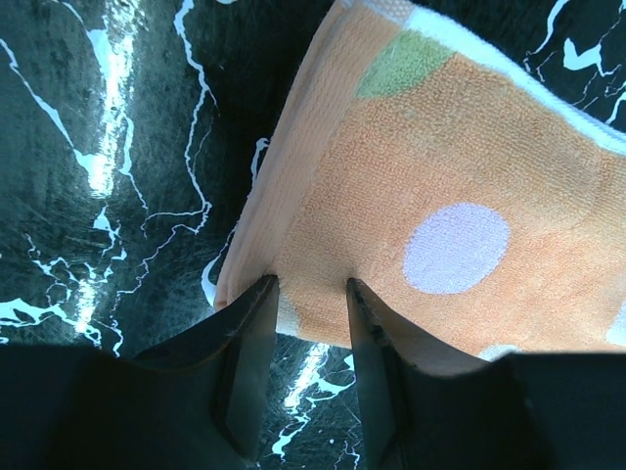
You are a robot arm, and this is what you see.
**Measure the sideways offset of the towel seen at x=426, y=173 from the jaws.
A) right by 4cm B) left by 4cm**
A

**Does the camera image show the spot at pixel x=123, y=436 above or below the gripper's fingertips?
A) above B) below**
B

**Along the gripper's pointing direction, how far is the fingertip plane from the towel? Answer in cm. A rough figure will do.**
2cm

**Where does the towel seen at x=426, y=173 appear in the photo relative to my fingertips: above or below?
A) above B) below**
A

